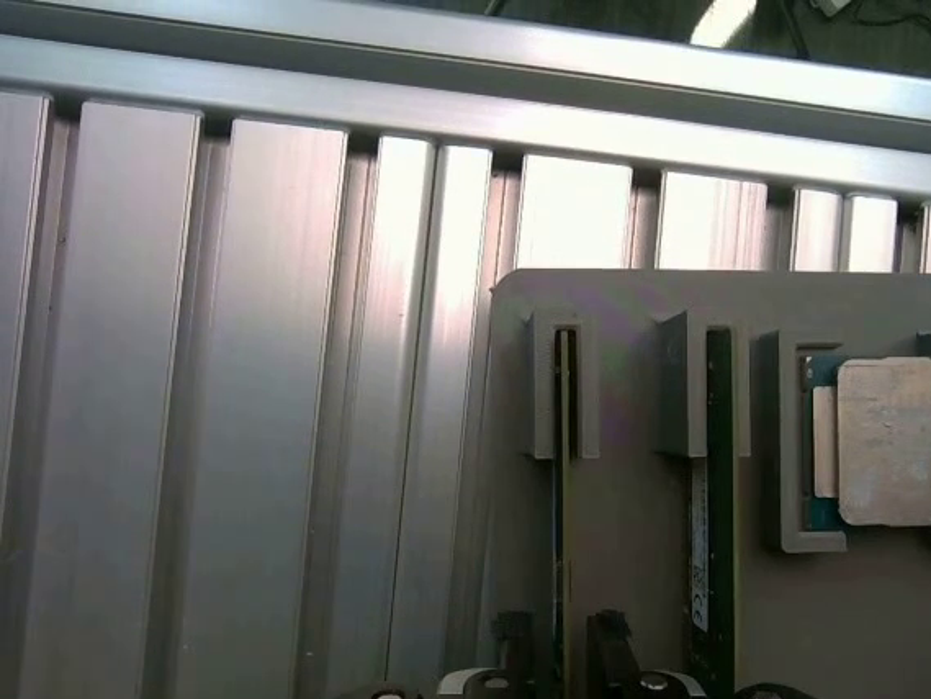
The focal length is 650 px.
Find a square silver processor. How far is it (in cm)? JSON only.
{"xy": [904, 444], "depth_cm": 16.5}
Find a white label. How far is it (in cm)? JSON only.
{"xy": [699, 523], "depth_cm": 16.2}
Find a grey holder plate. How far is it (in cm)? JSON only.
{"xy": [630, 328], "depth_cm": 17.5}
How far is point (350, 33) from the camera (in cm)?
17.8
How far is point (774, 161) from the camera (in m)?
0.19
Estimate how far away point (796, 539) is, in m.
0.17
